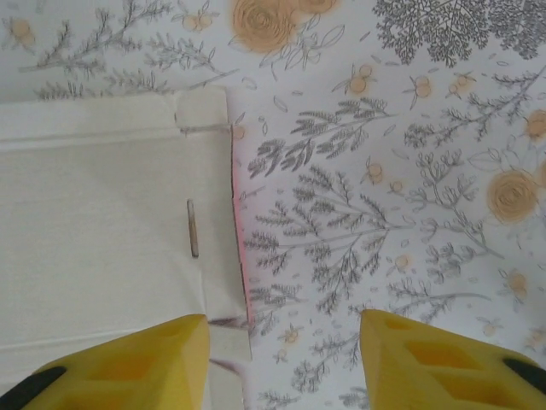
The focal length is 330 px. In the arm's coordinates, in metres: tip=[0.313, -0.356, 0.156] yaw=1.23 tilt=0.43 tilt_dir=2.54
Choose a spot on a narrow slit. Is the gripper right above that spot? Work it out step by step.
Narrow slit: pixel (194, 247)
Going straight down, the gripper lands at: (257, 249)
Gap right in the picture ≈ -0.043 m
Gap up in the picture ≈ 0.003 m
Picture right, in the arm's axes = (cos(yaw), sin(yaw)) = (cos(1.23), sin(1.23)) = (0.334, 0.942)
Picture up, in the arm's axes = (-sin(yaw), cos(yaw)) = (-0.942, 0.334)
Move = gap right × picture right + gap up × picture up = -0.043 × (0.334, 0.942) + 0.003 × (-0.942, 0.334) = (-0.017, -0.040) m
New position = tip + move = (0.313, -0.356) + (-0.017, -0.040) = (0.296, -0.396) m
Distance to move = √((-0.017)² + (-0.040)²) = 0.043 m
Lined up (within 0.02 m)? 0.043 ≥ 0.02, so no
